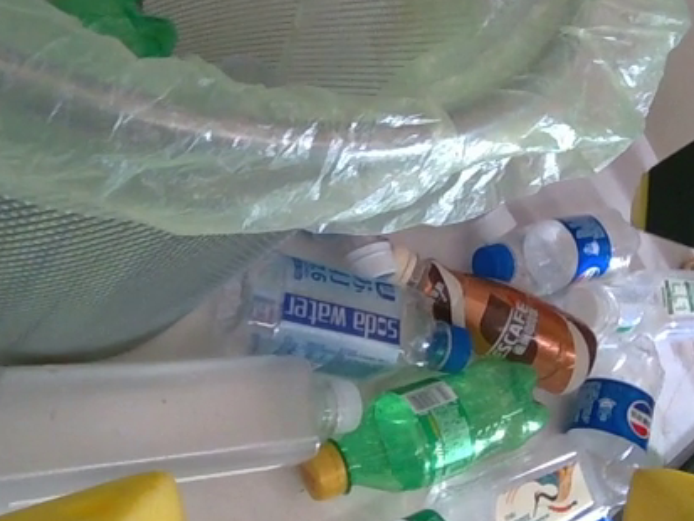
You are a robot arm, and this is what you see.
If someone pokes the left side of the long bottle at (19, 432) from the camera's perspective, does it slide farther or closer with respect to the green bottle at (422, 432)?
closer
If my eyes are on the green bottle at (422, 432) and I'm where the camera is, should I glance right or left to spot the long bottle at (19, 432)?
left
